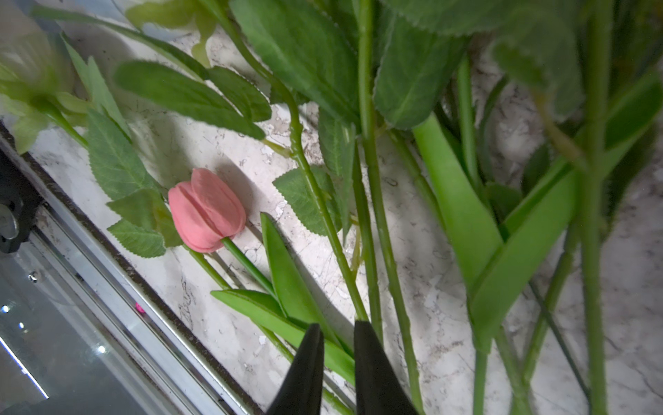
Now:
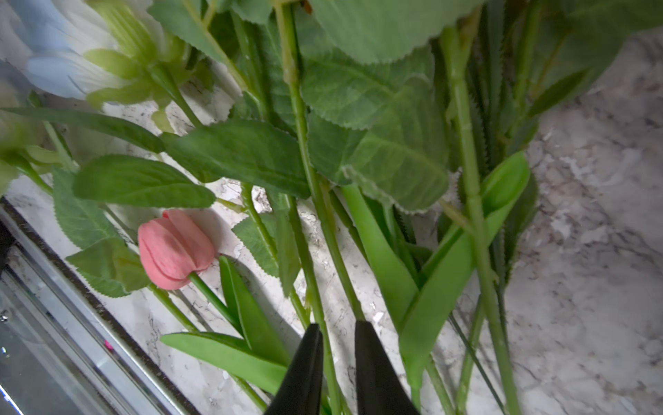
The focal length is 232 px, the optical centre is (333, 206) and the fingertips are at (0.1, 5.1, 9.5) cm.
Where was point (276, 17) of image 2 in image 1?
out of view
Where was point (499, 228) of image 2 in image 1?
[615, 166]
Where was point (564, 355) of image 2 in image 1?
[653, 322]
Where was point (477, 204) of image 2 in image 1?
[599, 131]
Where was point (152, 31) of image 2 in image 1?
out of view
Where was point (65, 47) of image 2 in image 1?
out of view
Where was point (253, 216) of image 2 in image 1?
[302, 162]
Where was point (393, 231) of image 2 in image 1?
[474, 175]
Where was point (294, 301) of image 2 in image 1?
[341, 262]
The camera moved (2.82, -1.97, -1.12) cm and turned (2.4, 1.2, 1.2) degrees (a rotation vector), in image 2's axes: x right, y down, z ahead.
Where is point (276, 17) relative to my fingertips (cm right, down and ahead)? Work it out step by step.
Same point in image 1: out of view, so can't triangulate
Depth by eye ≈ 8.1 cm
Right of the camera ≈ -2.0 cm
Down from the camera ≈ -6.1 cm
From the fingertips = (right, down, depth) - fingertips = (-2.0, -6.1, 8.1) - (0.1, 5.1, 9.5) = (-2.1, -11.2, -1.4) cm
Would closing now pinch that exact spot? no
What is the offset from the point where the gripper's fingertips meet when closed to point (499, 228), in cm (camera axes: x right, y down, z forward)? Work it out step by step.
Same point in image 1: (615, 166)
Lens distortion: small
Corrected for the turn = (615, 166) rotated by (-2.4, -1.2, -1.2) degrees = (601, 171)
Parallax in x = 601 - 499 = 102 px
Pixels from centre = 601 - 333 = 268 px
Depth = (focal length · move right - pixels from centre · move ahead) / parallax = (232 · 2.82 - 268 · (-1.12)) / 102 = (654.24 - (-300.16)) / 102 = 954.4 / 102 = 9.4 cm
Right of the camera = (x - centre x) · depth / focal length = (499 - 333) · 9.4 / 232 = 6.7 cm
Down from the camera = (y - centre y) · depth / focal length = (228 - 206) · 9.4 / 232 = 0.9 cm
From the fingertips = (right, down, depth) - fingertips = (6.7, 0.9, 9.4) - (0.1, 5.1, 9.5) = (6.6, -4.2, -0.1) cm
Would closing now pinch that exact spot? no
